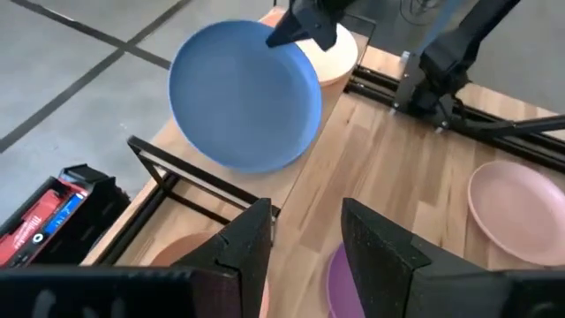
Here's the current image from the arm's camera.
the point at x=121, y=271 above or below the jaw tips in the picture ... below
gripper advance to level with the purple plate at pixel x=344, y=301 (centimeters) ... 23.0
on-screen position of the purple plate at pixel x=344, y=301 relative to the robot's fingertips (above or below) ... below
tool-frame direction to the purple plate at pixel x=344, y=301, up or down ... down
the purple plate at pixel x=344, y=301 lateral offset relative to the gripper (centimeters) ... 7.9 to the right
